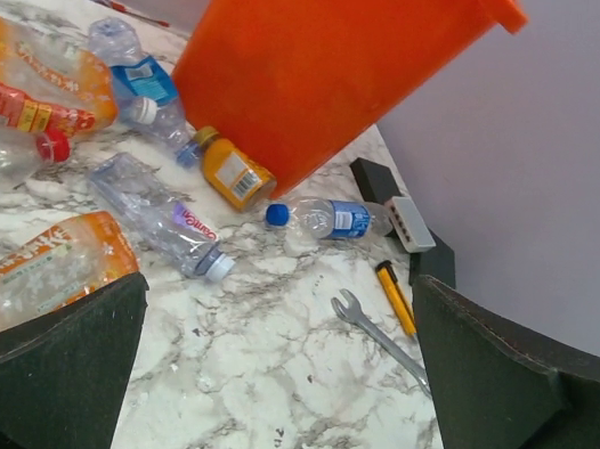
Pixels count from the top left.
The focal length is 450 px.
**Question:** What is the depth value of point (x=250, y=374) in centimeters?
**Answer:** roughly 48 cm

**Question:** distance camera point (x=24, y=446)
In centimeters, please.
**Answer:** roughly 8 cm

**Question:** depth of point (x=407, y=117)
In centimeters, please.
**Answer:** roughly 104 cm

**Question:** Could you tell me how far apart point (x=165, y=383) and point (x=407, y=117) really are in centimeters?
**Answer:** roughly 83 cm

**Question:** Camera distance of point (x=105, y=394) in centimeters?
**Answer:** roughly 12 cm

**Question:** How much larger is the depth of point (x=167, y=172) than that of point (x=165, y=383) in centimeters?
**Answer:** roughly 14 cm

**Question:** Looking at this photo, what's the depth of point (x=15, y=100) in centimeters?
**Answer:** roughly 40 cm

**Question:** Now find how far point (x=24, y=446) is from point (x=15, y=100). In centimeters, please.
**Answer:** roughly 41 cm

